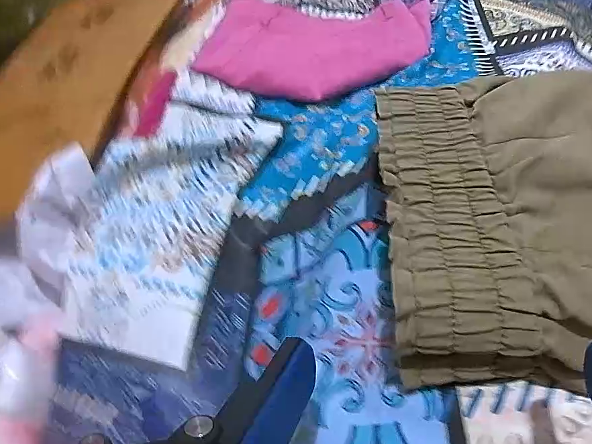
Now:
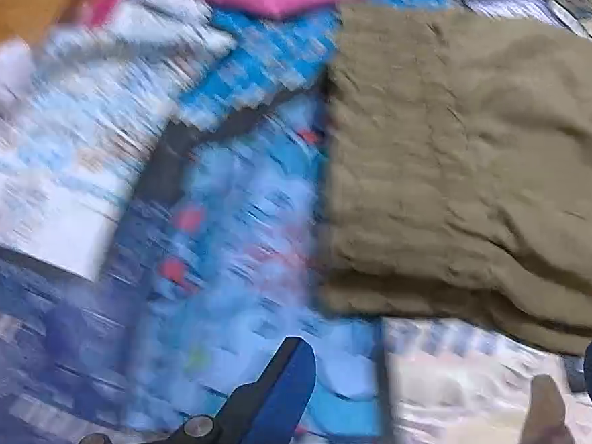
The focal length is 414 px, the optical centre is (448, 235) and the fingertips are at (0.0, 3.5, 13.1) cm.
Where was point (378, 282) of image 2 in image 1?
[444, 359]
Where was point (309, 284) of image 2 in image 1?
[384, 362]
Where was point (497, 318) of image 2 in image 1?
[554, 378]
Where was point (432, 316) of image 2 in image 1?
[498, 381]
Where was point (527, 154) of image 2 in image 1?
[566, 219]
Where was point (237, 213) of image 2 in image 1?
[312, 303]
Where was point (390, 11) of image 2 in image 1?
[421, 89]
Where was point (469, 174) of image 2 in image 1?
[512, 251]
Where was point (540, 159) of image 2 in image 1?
[579, 222]
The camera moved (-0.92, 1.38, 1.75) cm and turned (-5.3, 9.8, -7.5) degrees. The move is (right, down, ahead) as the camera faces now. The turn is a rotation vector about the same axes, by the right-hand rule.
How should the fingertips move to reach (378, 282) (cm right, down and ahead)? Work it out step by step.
In image 1: (444, 359)
Lens distortion: too large to triangulate
Depth ≈ 13.2 cm
Right of the camera = (x − centre x) × depth / focal length = (378 − 448) × 13.2 / 414 = -2.2 cm
Down from the camera = (y − centre y) × depth / focal length = (282 − 235) × 13.2 / 414 = 1.5 cm
Offset = (right, down, depth) − fingertips = (-2.2, 1.5, 13.2) − (0.0, 3.5, 13.1) = (-2.2, -2.0, 0.1) cm
Between the fingers? no
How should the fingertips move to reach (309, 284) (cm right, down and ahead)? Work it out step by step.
In image 1: (384, 362)
Lens distortion: too large to triangulate
Depth ≈ 13.6 cm
Right of the camera ≈ -4.8 cm
Down from the camera ≈ 1.7 cm
Offset = (right, down, depth) − fingertips = (-4.8, 1.7, 13.6) − (0.0, 3.5, 13.1) = (-4.8, -1.8, 0.5) cm
Between the fingers? maybe
